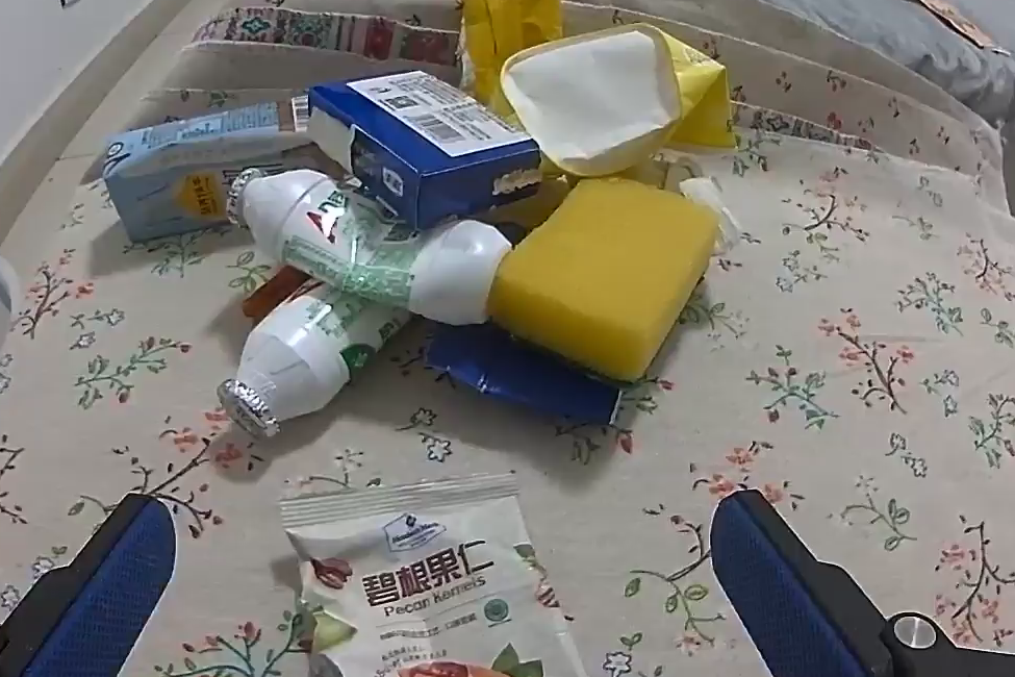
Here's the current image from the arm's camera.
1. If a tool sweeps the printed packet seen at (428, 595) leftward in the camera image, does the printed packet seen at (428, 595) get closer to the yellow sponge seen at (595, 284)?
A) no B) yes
A)
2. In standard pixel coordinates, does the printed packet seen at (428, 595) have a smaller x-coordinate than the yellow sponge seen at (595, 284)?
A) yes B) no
A)
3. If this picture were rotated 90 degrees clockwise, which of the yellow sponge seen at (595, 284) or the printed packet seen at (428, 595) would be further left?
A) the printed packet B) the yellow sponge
A)
